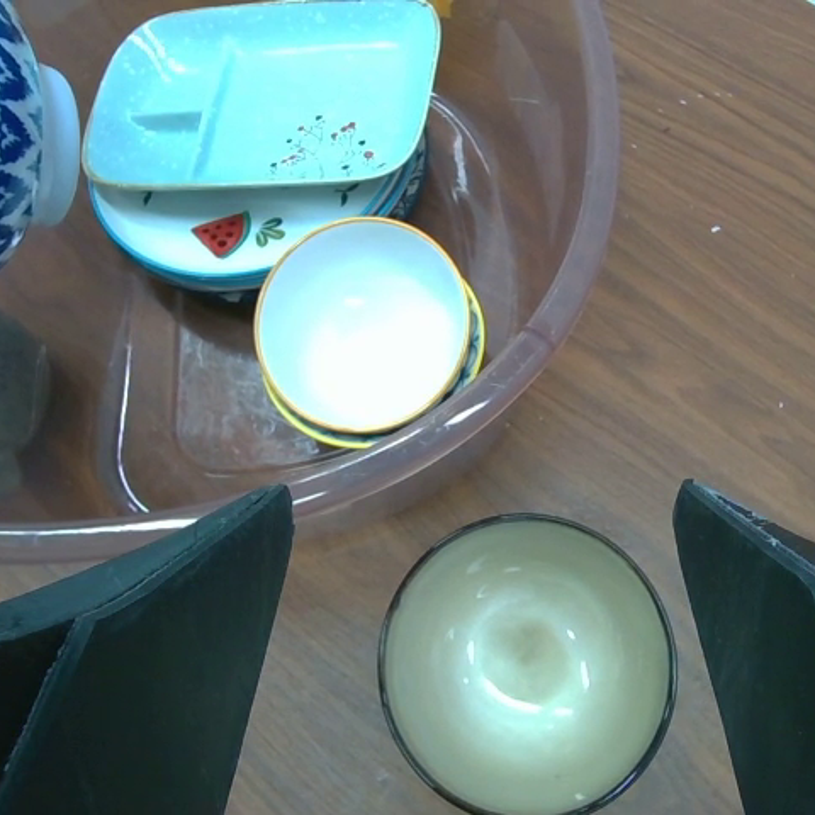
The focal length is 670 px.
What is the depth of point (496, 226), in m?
0.44
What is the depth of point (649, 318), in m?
0.42
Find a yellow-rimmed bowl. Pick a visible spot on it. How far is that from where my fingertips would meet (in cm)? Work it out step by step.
Where the fingertips would meet: pixel (481, 498), depth ≈ 14.9 cm
Yellow-rimmed bowl: pixel (362, 314), depth ≈ 35.2 cm
Forward = object depth - fingertip depth = 35.2 - 14.9 = 20.3 cm
Right of the fingertips ≈ -6.4 cm
Down from the fingertips ≈ -7.2 cm
Total distance = sqrt(forward^2 + right^2 + down^2) = sqrt(20.3^2 + (-6.4)^2 + (-7.2)^2) = 22.5 cm
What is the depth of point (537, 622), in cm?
33.0
